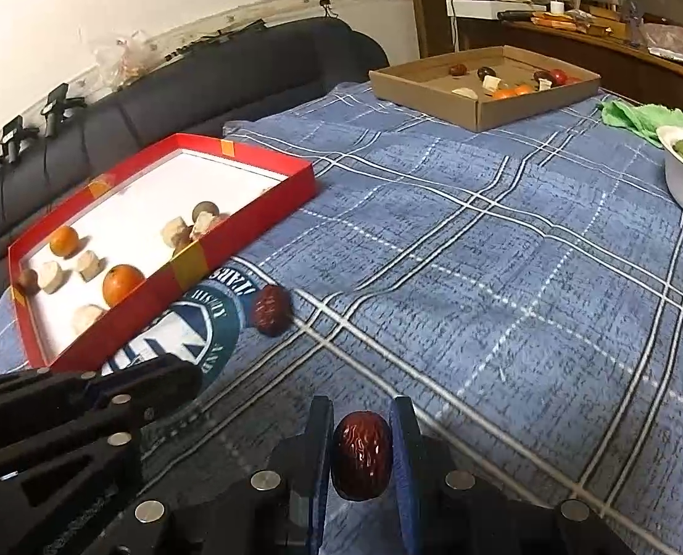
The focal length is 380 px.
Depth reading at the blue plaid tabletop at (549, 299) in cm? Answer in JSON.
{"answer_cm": 18.8}

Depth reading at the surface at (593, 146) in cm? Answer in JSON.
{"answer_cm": 32.6}

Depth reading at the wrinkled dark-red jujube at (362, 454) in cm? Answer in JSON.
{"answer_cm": 9.7}

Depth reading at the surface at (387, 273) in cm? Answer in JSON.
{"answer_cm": 22.8}

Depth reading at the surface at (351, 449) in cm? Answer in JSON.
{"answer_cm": 9.8}

